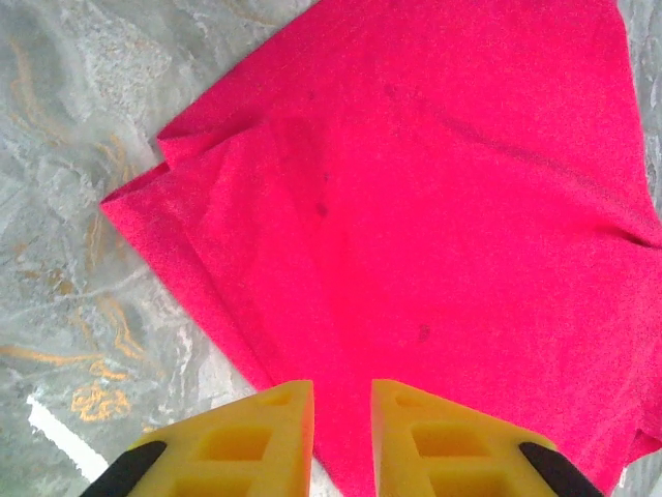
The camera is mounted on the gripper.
- Give me the depth of point <435, 68>. [centimetres] Leave out the unit.
= 24.7
- Looking from the camera, how much further away is point <561, 55> than point <179, 22>? [centimetres] Leave out the unit.
= 14.2
- How much is the distance from point <179, 22> to point <138, 428>? [centimetres] Leave out the unit.
= 18.2
- Camera-to-point <138, 428> range? [centimetres] Leave out the unit.
= 18.8
